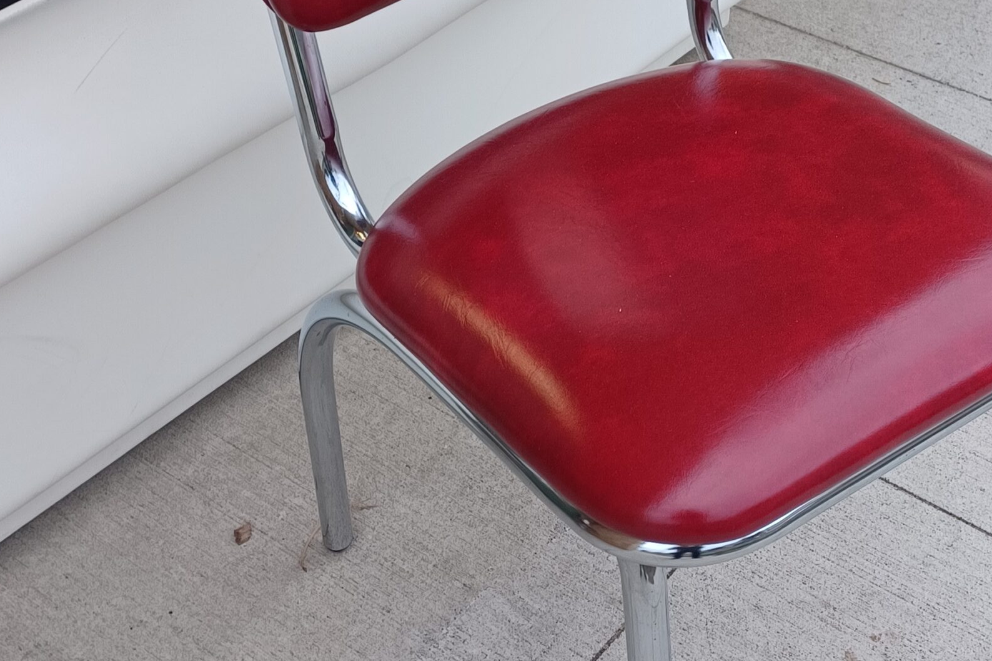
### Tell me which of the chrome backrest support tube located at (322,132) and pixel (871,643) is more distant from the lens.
pixel (871,643)

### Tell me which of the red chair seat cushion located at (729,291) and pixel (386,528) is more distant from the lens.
pixel (386,528)

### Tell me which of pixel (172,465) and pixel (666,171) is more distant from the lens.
pixel (172,465)

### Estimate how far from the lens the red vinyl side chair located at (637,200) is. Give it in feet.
5 ft

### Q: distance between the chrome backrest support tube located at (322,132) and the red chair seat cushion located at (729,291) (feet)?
1 ft

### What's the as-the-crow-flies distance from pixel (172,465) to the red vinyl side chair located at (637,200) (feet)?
2 ft

